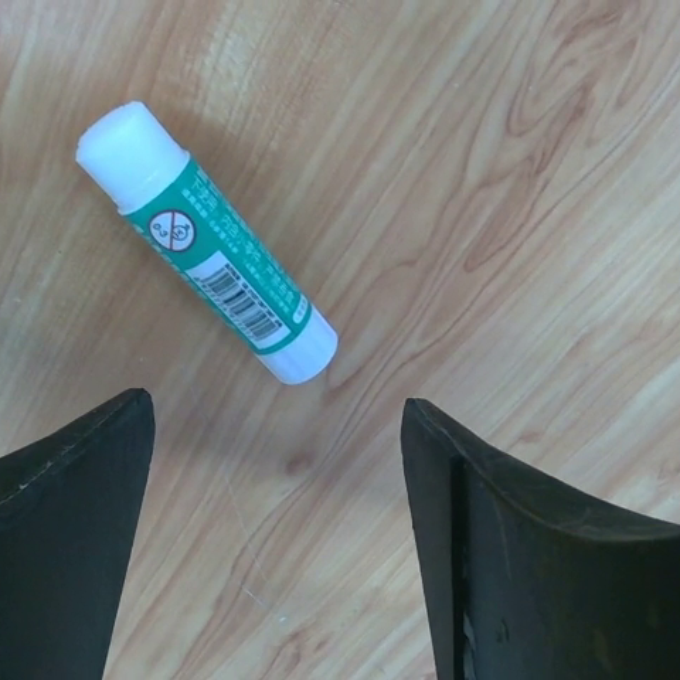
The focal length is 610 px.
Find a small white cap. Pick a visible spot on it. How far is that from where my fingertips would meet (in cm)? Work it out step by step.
Where the fingertips would meet: pixel (273, 410), depth ≈ 14.9 cm
Small white cap: pixel (131, 156), depth ≈ 11.8 cm
Ahead = object depth − fingertip depth = 11.8 − 14.9 = -3.1 cm
Right of the fingertips ≈ -2.7 cm
Down from the fingertips ≈ -5.3 cm
Total distance = √(ahead² + right² + down²) = √((-3.1)² + (-2.7)² + (-5.3)²) = 6.7 cm
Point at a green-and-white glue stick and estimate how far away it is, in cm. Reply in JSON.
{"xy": [165, 194], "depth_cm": 12.2}
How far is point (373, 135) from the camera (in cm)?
14.4
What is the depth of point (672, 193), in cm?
17.1
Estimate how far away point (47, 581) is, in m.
0.089
